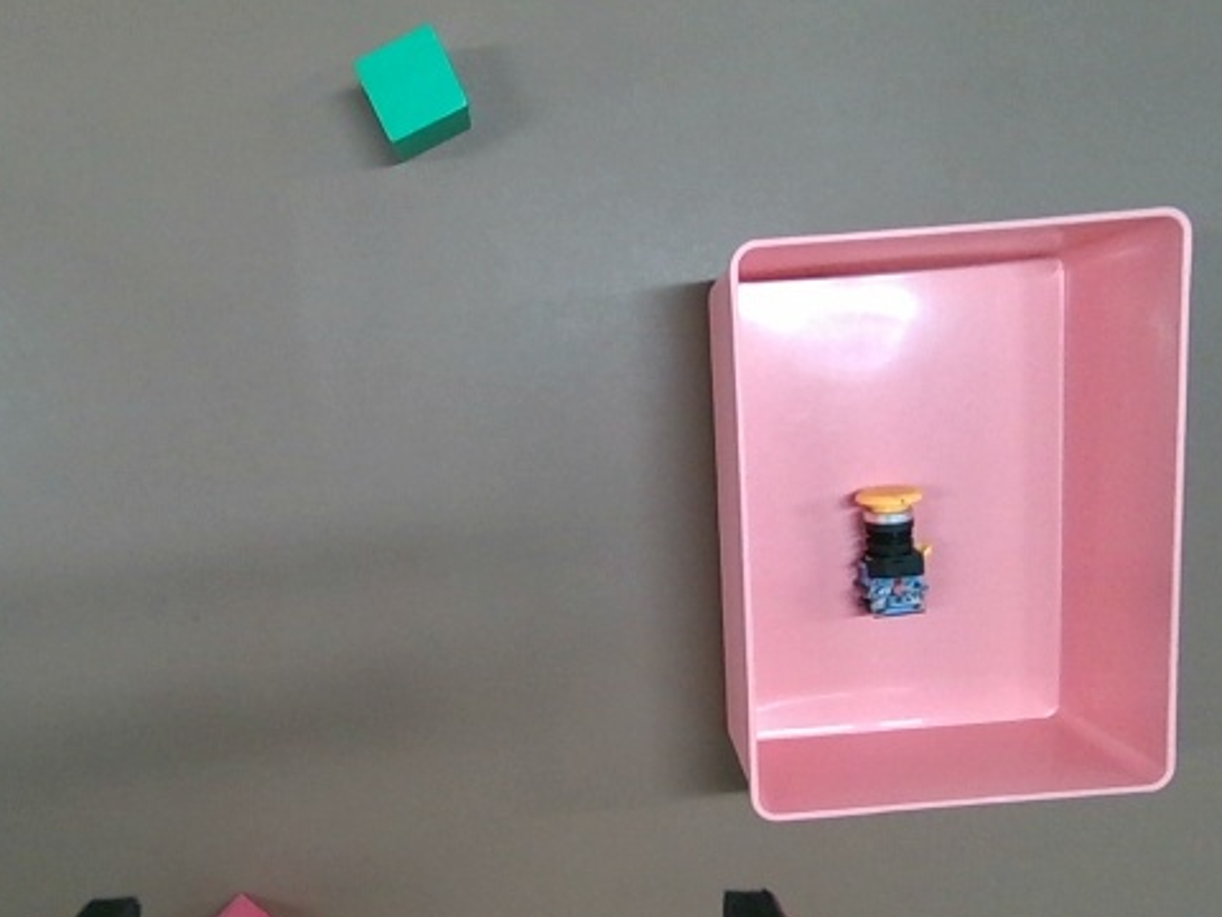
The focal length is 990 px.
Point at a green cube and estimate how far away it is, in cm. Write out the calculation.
Pixel: (418, 98)
Edge pixels: (374, 112), (454, 73)
Apparent size = √((454 - 374)² + (112 - 73)²) = 89 px
True size ≈ 4.9 cm
Distance from the camera = focal length × true size / apparent size = 990 × 4.9 / 89 = 54.5 cm
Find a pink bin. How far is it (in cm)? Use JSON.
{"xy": [994, 365], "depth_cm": 61.7}
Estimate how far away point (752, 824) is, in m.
0.666
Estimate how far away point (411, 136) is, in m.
0.552
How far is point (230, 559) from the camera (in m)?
0.637
